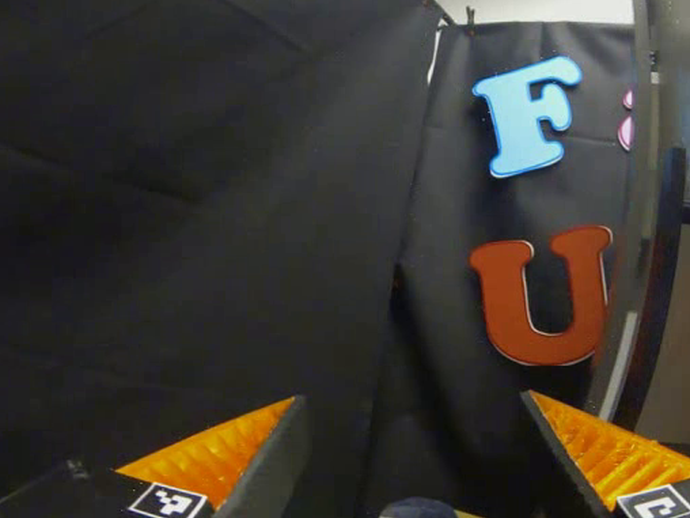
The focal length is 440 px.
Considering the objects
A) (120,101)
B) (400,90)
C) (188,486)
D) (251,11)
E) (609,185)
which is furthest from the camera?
(400,90)

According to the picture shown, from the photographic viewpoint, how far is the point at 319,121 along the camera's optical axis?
839 mm

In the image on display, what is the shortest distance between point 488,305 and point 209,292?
0.641 m

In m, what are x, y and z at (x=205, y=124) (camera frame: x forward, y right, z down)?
(0.650, -0.230, -0.233)

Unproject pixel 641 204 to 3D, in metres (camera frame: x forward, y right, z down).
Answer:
(0.309, 0.249, -0.047)

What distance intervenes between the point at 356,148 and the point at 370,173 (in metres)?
0.081

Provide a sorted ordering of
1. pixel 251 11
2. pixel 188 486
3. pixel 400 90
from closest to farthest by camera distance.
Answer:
pixel 188 486
pixel 251 11
pixel 400 90

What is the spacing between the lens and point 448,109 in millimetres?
1166

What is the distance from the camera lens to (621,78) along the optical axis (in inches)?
35.31

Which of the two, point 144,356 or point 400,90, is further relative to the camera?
point 400,90

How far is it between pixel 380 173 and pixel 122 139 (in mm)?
636

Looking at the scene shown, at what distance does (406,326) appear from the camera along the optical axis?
1109mm

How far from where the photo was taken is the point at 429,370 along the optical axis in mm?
1051

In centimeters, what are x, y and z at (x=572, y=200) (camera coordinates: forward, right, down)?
(95.0, 54.4, -15.3)

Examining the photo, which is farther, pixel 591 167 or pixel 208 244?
pixel 591 167

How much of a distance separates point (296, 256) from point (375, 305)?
0.316 metres

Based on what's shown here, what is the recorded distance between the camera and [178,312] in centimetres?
68.5

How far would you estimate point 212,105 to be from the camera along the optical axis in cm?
64.7

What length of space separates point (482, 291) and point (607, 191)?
416mm

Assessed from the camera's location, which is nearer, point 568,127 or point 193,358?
point 193,358

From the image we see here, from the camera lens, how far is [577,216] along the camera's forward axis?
0.937 metres

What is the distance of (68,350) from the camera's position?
0.551 m

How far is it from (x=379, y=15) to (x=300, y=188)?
55.4cm
